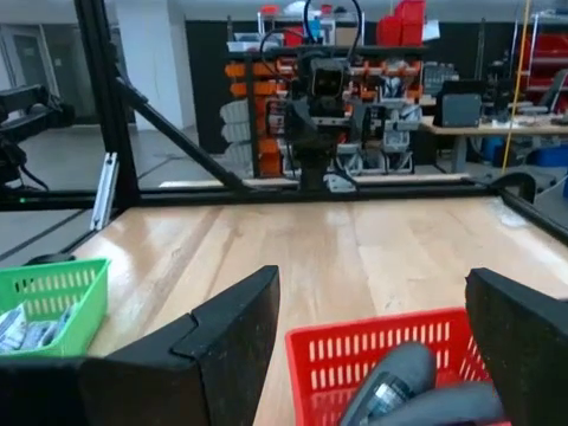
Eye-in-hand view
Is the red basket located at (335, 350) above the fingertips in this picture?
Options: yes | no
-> no
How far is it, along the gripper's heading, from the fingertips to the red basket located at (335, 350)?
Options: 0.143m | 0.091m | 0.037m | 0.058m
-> 0.143m
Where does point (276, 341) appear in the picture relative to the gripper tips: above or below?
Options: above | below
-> below
